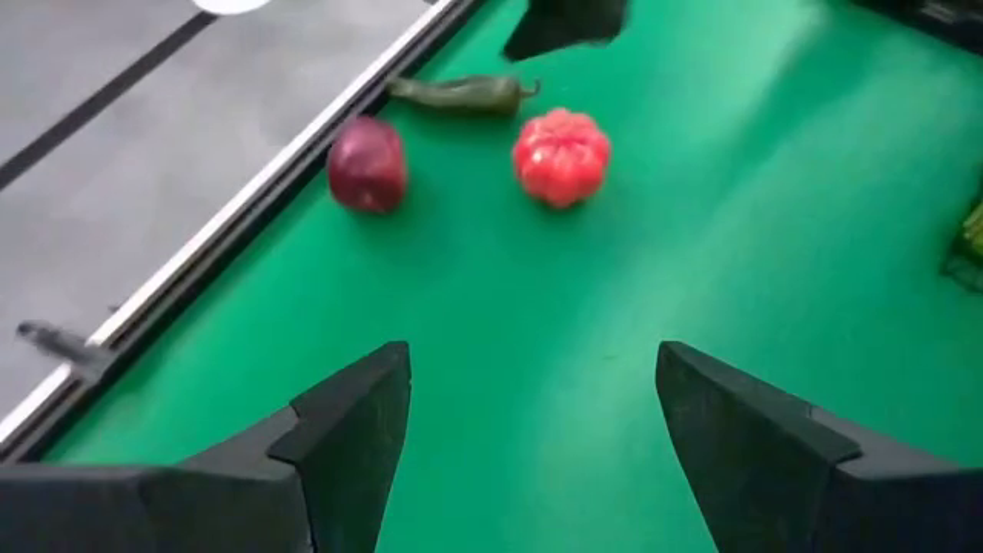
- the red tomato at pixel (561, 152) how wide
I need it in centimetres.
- Close to 7.7 centimetres.
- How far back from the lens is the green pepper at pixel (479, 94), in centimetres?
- About 44.9 centimetres from the camera.
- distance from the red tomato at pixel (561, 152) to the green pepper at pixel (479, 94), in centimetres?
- It's about 10.6 centimetres.
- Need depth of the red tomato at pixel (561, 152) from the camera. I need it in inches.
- I'd say 15.7 inches.
